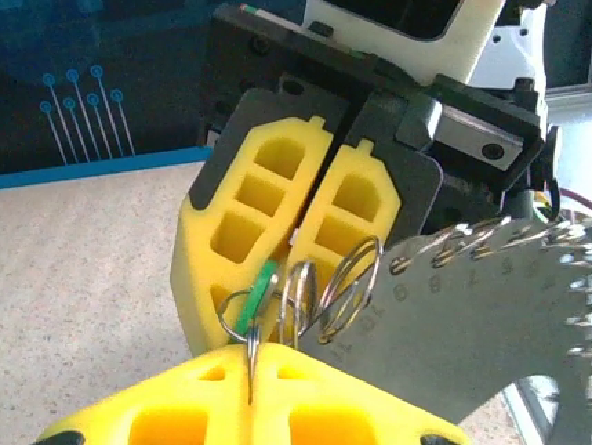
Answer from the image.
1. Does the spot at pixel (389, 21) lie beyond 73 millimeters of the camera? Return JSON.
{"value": true}
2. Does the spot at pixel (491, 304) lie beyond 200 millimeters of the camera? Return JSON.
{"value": false}
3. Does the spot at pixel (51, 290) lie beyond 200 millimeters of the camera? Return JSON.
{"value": true}
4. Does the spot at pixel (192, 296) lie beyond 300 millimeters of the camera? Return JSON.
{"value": false}
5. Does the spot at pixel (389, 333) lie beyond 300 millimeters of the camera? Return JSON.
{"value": false}
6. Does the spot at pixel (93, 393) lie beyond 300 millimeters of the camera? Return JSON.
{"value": true}
